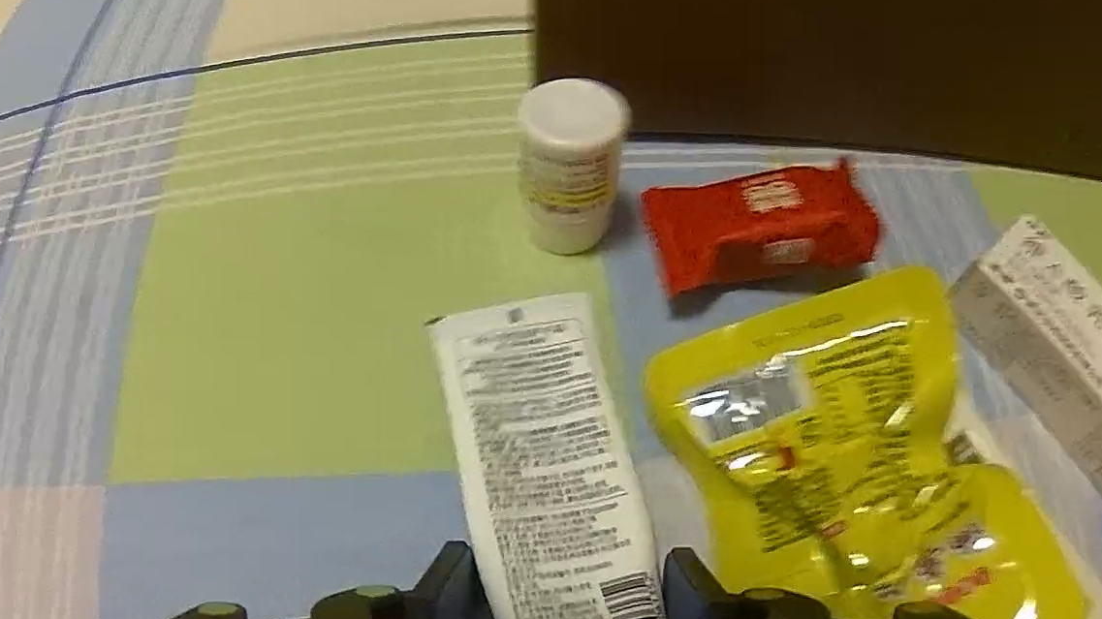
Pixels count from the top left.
(1) The small white bottle near (570, 122) less wide than 4.8 cm? (Y/N)
Solution: Y.
(2) How far away does the red packet near (774, 223) sit from the point where this was shot? No need to be exact.
Solution: Approximately 19 cm.
